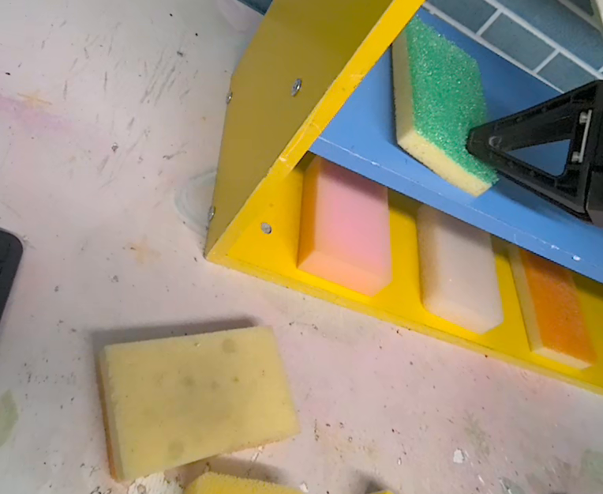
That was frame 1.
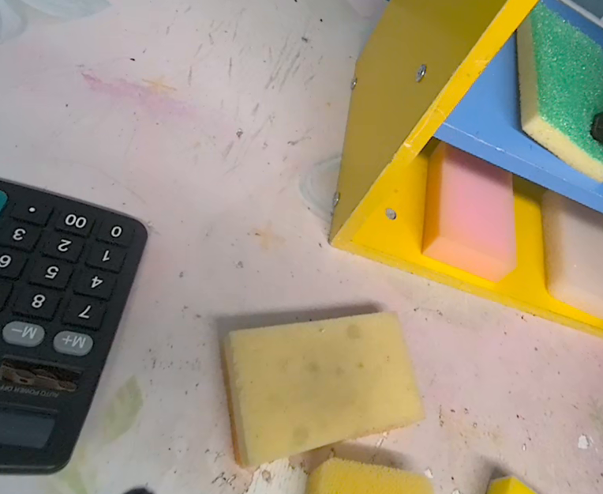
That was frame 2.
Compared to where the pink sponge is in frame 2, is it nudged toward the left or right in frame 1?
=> left
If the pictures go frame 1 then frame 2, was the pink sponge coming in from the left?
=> yes
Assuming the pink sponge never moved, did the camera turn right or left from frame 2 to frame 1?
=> right
